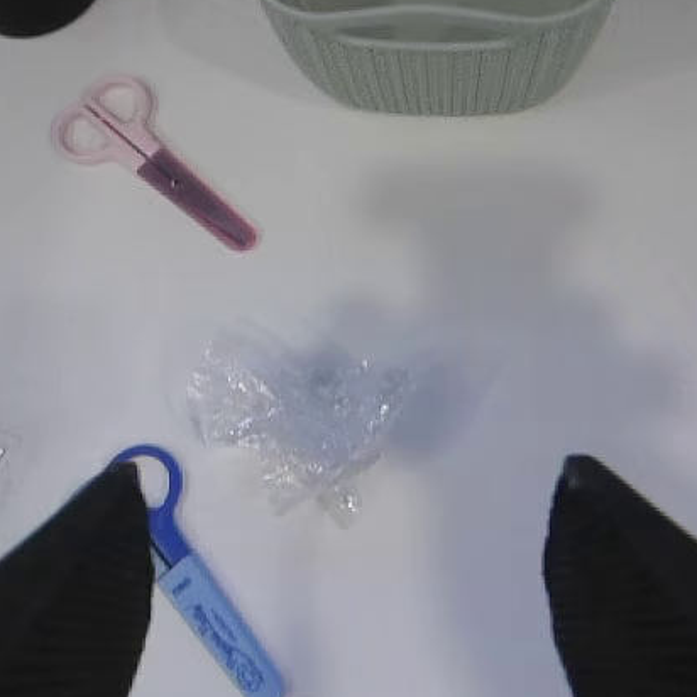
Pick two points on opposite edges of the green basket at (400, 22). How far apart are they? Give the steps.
True size ≈ 12.7 cm
Opposite edges: (273, 24), (601, 24)
Size in pixels = 601 - 273 = 328 px
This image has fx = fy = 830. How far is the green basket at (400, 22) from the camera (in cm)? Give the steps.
Depth = focal length * true size / size in pixels = 830 * 12.7 / 328 = 32.1 cm
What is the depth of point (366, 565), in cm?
33.8
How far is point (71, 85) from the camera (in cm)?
42.8
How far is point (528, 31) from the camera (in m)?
0.302
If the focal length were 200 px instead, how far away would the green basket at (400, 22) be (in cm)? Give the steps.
Depth = focal length * true size / size in pixels = 200 * 12.7 / 328 = 7.7 cm
